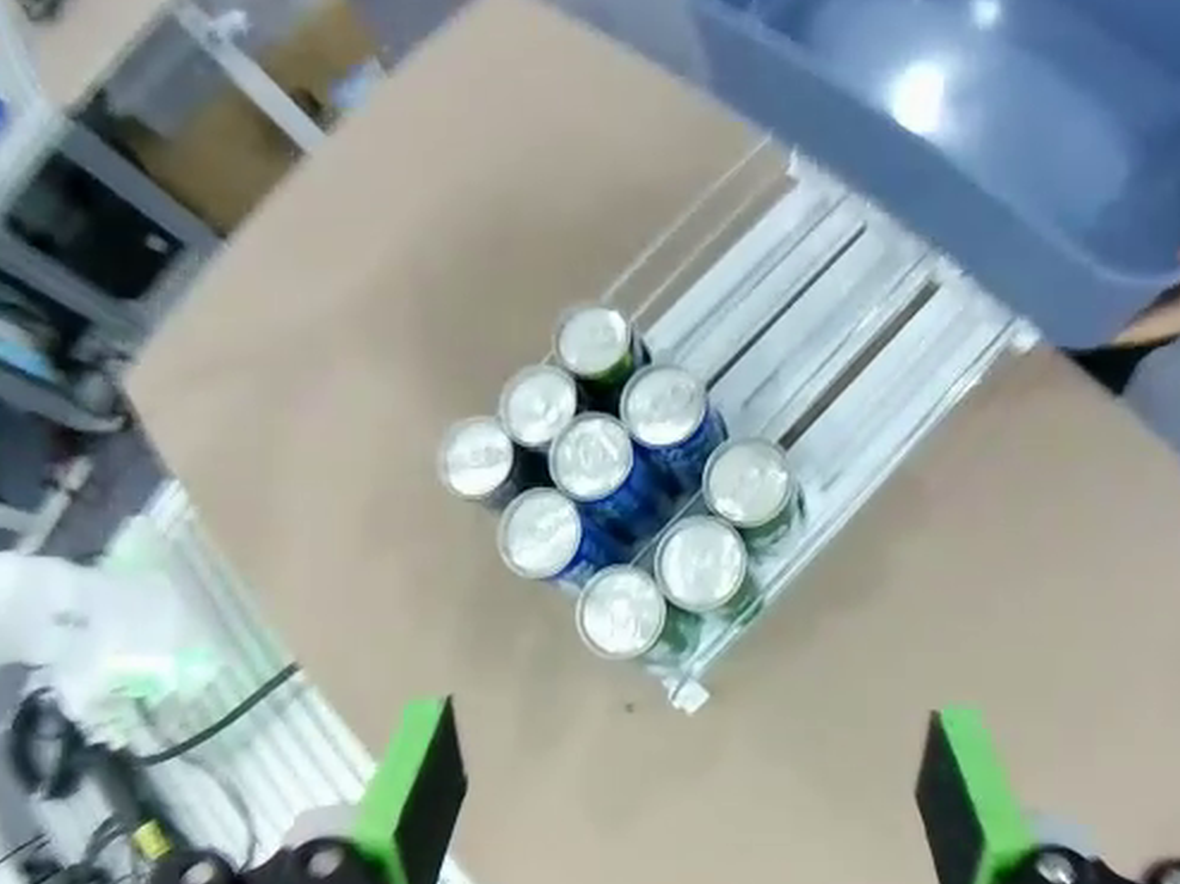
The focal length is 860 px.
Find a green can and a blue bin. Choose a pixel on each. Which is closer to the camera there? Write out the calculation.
Green can: pixel (753, 495), depth ≈ 48.2 cm
Blue bin: pixel (992, 56), depth ≈ 42.6 cm
Depths: 42.6 < 48.2
Closer: blue bin
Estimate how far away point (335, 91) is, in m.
1.766
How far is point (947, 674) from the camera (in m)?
0.568
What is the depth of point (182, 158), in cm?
159.8
